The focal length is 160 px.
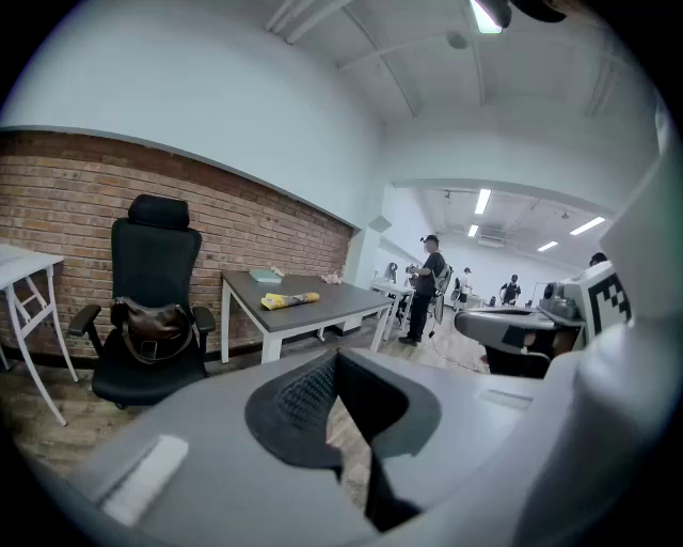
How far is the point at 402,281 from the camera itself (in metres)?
4.311

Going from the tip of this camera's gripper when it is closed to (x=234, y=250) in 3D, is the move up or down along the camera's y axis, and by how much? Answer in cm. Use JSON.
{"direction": "up", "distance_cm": 20.2}

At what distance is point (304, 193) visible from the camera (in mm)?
1233

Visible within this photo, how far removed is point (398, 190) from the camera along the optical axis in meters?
2.749

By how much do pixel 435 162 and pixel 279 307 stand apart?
2.231 m

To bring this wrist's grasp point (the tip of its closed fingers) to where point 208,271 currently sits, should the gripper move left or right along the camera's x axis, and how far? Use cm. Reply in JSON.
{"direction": "left", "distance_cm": 89.3}

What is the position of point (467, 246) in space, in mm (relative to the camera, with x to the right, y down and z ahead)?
(5083, -987, 5334)

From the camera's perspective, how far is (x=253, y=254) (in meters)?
1.153

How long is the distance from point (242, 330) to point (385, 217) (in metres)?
1.996

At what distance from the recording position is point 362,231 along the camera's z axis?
2004 mm

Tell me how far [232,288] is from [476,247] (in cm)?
743.6

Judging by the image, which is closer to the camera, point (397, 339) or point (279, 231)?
point (279, 231)

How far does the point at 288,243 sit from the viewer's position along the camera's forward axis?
137.9 centimetres

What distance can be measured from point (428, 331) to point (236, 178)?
367.6cm

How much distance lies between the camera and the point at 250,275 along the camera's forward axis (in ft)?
3.504

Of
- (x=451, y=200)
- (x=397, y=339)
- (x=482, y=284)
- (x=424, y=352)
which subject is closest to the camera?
(x=424, y=352)

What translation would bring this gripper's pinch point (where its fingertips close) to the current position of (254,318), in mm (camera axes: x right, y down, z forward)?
(-333, 130, 453)

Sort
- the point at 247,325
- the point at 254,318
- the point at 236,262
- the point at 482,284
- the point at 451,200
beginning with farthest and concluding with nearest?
the point at 482,284 → the point at 451,200 → the point at 247,325 → the point at 236,262 → the point at 254,318

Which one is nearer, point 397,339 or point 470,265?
point 397,339

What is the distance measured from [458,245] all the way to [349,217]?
602.1cm

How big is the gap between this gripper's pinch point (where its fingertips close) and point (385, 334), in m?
2.458

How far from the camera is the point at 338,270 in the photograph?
2.040m

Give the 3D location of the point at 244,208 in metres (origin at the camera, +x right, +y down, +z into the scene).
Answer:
(-0.676, -0.448, 1.016)

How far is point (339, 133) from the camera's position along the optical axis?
1.341 meters

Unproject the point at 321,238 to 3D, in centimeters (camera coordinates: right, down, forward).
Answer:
(-18.6, -34.5, 167.9)

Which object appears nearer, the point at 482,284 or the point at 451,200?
the point at 451,200

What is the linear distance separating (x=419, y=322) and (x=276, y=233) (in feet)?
7.363
